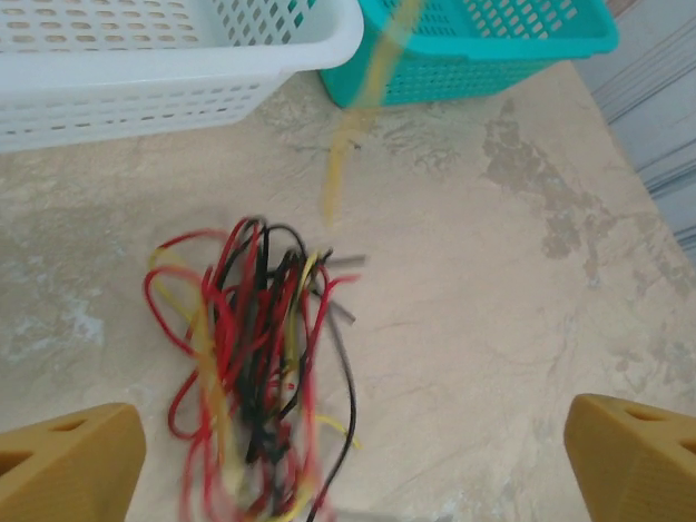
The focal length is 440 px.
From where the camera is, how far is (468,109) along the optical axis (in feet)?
1.338

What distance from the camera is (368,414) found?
26.4 centimetres

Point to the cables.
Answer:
(256, 352)

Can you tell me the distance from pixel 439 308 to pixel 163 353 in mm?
186

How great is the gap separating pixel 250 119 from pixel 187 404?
189mm

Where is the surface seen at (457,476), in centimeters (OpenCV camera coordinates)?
(7.0, 13.8, 27.5)

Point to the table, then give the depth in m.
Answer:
(473,274), 0.340 m

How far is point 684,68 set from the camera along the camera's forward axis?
19.66 inches

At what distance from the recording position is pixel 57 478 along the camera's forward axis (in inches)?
2.73

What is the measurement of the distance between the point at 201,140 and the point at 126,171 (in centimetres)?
5.1

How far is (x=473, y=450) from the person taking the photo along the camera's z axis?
0.287 meters

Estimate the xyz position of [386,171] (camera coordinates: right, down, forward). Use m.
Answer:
(0.030, -0.069, 0.338)

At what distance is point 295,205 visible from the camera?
0.292 metres

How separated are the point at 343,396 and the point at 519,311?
6.70 inches

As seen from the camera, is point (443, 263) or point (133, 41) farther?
point (443, 263)

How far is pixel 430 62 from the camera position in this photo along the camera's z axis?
28.0cm

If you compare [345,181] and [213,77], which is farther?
[345,181]

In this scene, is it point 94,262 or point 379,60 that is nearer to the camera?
point 94,262

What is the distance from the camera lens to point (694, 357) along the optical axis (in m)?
0.429
